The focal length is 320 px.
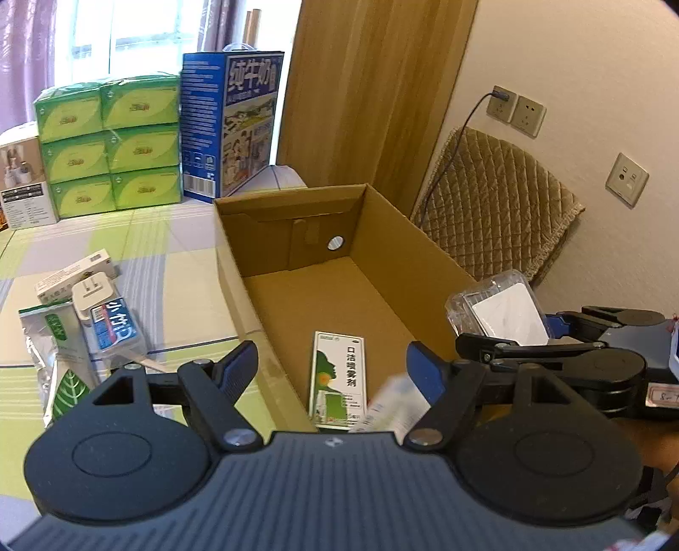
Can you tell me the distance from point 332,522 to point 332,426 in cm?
24.5

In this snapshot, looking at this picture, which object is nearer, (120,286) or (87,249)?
(120,286)

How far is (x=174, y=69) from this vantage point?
0.396m

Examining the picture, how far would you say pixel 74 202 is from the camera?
0.427 metres

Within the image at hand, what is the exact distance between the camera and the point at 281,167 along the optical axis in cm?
71.6

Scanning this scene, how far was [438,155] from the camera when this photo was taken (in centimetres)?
89.1

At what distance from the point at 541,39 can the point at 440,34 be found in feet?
0.898

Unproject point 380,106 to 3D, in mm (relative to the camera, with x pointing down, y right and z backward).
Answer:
(-419, 119, -730)

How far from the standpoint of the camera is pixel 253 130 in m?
0.572

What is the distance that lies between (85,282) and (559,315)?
0.514m

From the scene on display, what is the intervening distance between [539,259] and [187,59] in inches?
30.74

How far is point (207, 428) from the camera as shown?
63mm

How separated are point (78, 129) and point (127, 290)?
287mm

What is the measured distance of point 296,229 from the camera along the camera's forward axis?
41.1 cm

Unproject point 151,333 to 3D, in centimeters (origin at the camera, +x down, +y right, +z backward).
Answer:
(7.6, -21.8, -33.1)

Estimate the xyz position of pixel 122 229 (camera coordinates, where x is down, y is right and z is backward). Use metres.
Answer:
(-0.071, -0.361, -0.453)

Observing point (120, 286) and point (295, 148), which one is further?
point (295, 148)

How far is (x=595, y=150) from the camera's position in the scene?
47.2 cm

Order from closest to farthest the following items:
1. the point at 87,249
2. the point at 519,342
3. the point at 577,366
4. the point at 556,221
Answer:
the point at 577,366
the point at 519,342
the point at 87,249
the point at 556,221

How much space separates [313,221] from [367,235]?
3.25 inches

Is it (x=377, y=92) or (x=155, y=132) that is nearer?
(x=155, y=132)

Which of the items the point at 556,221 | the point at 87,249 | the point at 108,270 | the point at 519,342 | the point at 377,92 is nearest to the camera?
the point at 519,342

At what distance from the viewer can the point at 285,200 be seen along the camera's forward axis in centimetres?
37.6
